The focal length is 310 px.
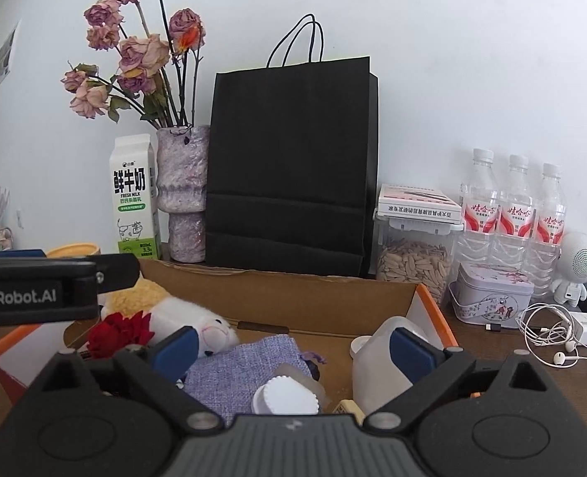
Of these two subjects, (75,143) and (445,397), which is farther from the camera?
(75,143)

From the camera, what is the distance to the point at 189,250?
0.53 m

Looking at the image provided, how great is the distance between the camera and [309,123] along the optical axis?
397mm

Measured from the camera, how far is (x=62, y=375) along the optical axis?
6.3 cm

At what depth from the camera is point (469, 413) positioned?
1.97 inches

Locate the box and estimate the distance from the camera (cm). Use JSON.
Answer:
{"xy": [295, 290], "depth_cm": 31.5}

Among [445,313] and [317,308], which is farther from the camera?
[445,313]

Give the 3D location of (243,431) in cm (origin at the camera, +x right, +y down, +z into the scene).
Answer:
(-1.0, 3.6, 5.0)

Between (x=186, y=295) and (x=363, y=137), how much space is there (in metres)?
0.28

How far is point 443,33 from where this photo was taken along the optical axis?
0.38 m

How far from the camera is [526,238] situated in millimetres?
365

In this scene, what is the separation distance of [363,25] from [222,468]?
22.38 inches

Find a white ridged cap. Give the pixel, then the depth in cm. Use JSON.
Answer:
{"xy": [287, 400], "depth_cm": 16.5}

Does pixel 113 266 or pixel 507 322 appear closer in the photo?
pixel 113 266

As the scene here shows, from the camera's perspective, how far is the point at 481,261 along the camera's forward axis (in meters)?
0.40

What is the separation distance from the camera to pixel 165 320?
0.22 m

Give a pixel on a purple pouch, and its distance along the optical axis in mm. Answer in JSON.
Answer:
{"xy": [245, 364], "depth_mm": 208}

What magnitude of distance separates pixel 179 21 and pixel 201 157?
0.23 metres

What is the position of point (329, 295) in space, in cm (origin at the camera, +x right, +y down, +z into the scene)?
(3.7, 5.8, 31.0)

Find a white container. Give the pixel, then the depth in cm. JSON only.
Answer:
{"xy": [378, 356], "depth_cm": 20.8}

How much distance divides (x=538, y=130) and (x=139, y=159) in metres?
0.66
